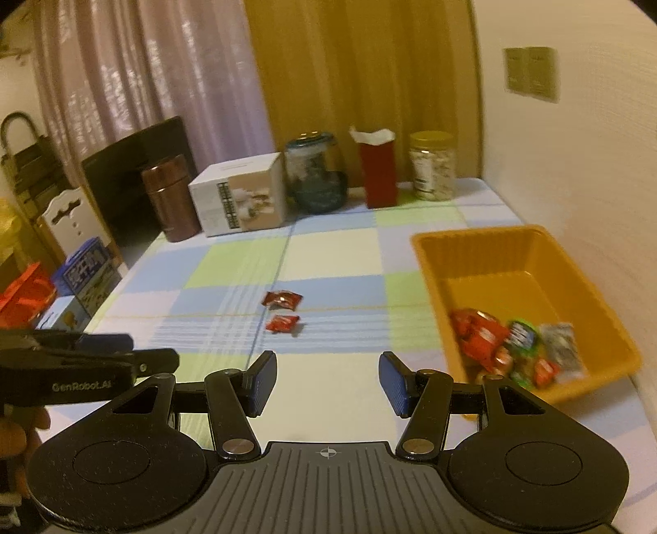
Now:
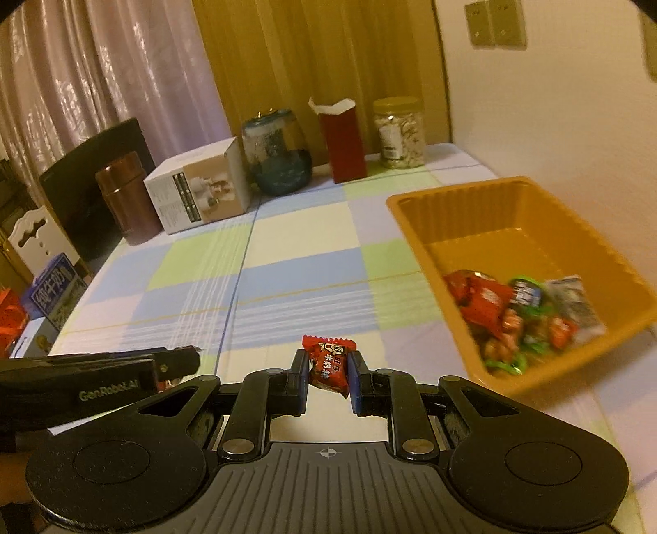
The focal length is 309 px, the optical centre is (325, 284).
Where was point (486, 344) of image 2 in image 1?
[477, 375]
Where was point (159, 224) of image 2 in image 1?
[199, 226]
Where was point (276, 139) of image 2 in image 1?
[318, 161]
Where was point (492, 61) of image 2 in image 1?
[524, 108]
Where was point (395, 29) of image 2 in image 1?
[437, 64]
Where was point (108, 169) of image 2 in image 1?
[154, 169]
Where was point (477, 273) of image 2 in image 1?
[480, 313]
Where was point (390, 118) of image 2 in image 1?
[425, 152]
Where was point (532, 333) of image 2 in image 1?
[519, 371]
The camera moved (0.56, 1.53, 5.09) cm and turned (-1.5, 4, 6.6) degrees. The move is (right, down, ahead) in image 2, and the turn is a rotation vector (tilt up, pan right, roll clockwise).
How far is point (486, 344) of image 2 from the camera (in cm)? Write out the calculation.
In image 1: (477, 375)
Lens distortion: too large to triangulate
Estimated depth ≈ 23.9 cm
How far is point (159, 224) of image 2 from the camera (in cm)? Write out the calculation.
In image 1: (199, 226)
Lens distortion: too large to triangulate
Estimated depth ≈ 61.4 cm
